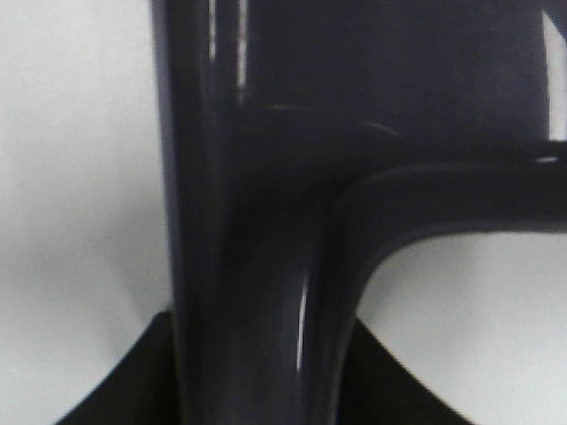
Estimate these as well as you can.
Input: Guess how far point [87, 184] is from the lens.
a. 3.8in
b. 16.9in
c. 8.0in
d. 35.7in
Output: a
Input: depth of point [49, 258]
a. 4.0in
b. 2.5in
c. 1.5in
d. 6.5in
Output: a
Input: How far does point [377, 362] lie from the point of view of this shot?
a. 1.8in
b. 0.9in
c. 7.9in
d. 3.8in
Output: d
